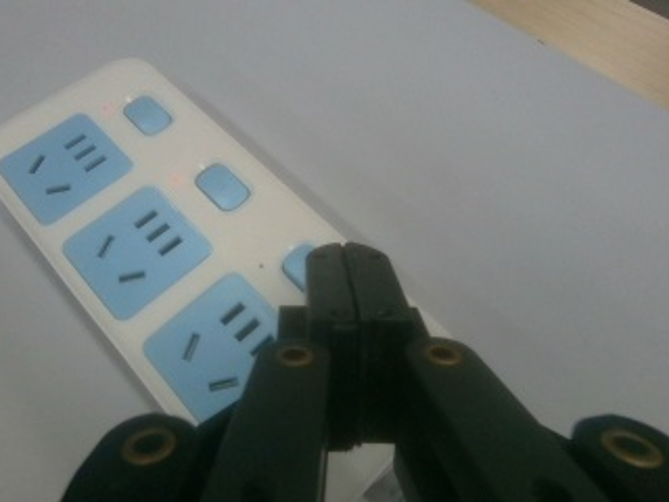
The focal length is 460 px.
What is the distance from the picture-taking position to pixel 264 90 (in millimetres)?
203

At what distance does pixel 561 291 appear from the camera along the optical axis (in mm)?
172

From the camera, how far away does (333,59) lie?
214mm

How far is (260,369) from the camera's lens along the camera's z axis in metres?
0.069

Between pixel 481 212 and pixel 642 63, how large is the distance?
158 millimetres

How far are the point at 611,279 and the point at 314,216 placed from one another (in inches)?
4.57

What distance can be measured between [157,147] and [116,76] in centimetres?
4.0

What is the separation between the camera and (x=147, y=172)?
14.6cm

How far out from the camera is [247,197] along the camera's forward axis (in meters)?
0.145

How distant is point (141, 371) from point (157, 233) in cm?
4.2

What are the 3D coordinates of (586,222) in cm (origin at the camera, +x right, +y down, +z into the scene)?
(9.9, -1.1, 18.6)

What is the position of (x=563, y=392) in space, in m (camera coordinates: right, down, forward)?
(0.076, 0.047, 0.156)

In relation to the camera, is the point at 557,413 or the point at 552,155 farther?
the point at 552,155

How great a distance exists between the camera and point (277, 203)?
14.5 cm

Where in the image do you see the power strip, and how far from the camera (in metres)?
(49, 252), 0.131 metres

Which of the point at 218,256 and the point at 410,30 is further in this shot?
the point at 410,30

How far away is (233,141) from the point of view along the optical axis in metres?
0.155

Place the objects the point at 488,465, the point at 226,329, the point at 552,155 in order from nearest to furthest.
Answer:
1. the point at 488,465
2. the point at 226,329
3. the point at 552,155
